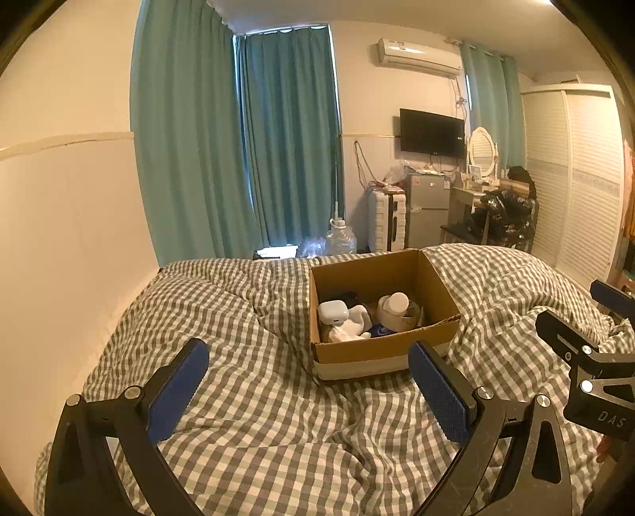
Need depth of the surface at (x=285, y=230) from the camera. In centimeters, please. 227.0 centimeters.
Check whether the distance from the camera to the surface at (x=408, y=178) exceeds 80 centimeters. Yes.
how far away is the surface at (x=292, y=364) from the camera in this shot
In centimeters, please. 35.7 centimeters.
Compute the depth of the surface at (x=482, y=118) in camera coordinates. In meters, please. 1.677 meters.
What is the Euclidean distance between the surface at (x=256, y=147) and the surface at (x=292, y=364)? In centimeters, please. 201.3 centimeters.
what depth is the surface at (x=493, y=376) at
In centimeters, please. 23.5 centimeters.
